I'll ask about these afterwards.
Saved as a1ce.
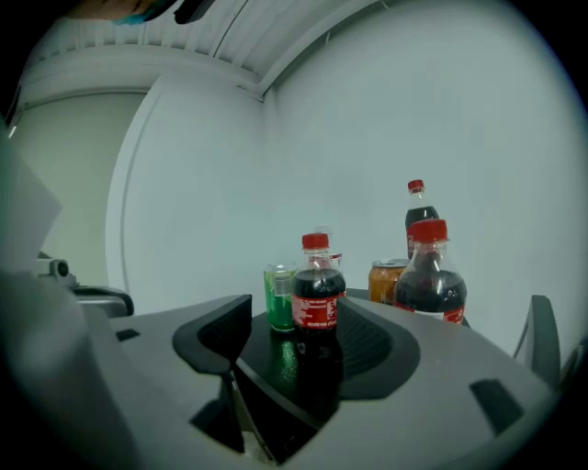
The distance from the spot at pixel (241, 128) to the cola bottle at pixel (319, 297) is 1.32 m.
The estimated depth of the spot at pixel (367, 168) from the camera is 0.56 m.
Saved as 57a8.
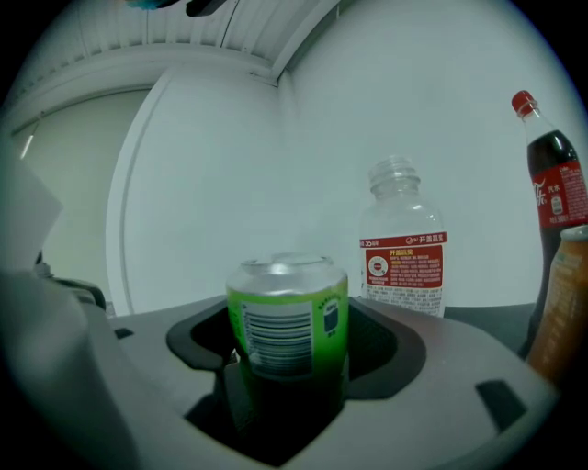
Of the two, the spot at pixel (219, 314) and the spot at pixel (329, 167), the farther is the spot at pixel (329, 167).
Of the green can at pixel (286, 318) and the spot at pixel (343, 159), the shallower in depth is the green can at pixel (286, 318).
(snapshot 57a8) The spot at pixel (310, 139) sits 0.75 m from the camera.
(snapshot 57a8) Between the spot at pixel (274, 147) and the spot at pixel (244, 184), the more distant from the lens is the spot at pixel (274, 147).
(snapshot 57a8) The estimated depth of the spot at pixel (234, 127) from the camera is 0.75 m.
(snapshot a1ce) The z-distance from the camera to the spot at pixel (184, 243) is 0.66 m.
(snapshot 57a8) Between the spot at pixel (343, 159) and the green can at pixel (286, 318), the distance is 0.69 m.
